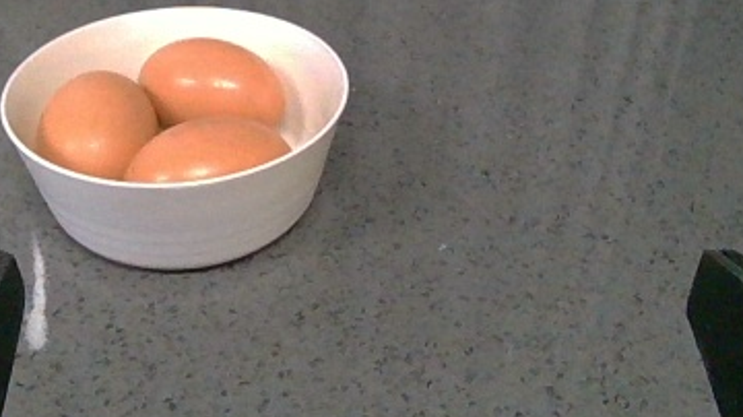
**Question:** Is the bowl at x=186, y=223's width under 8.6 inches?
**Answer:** Yes

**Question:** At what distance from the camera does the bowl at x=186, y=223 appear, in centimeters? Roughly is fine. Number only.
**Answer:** 25

